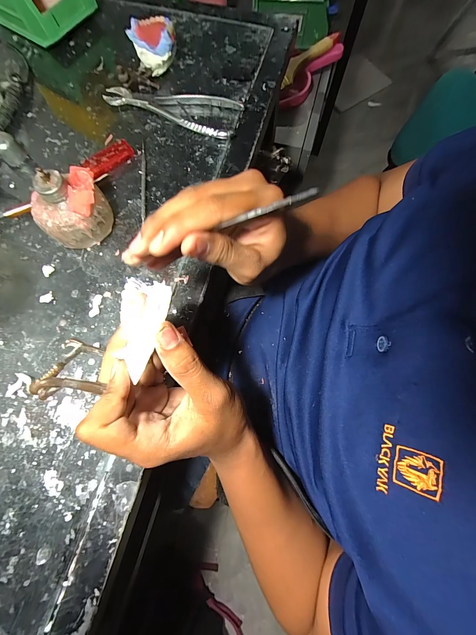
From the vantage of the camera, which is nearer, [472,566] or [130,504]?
[472,566]

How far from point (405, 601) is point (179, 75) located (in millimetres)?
606

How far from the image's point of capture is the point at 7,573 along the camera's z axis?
23.8 cm

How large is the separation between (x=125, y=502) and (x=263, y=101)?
518 mm

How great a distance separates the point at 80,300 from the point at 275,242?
0.234 meters

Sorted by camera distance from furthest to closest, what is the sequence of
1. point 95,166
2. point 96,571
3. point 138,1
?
point 138,1 → point 95,166 → point 96,571

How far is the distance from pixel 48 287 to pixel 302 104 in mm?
642

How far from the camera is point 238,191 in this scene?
0.608 ft

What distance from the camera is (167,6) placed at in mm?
431

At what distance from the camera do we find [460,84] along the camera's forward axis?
786 millimetres

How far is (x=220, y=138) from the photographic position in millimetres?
361

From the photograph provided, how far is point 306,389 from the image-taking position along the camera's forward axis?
0.263 metres

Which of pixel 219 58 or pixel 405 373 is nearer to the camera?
pixel 405 373

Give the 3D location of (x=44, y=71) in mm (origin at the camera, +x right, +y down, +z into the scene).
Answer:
(-328, -417, 455)

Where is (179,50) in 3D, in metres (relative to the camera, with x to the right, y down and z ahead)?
(-0.088, -0.401, 0.404)

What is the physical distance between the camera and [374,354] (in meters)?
0.213

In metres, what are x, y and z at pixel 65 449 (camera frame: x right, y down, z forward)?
(-0.170, 0.130, 0.264)

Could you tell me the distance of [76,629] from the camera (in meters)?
0.229

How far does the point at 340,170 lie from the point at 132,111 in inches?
45.51

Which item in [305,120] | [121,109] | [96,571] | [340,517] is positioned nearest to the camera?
[340,517]

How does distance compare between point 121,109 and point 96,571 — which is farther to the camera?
point 121,109

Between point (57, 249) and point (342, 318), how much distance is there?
1.087 ft

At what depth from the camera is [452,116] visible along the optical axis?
0.823 metres
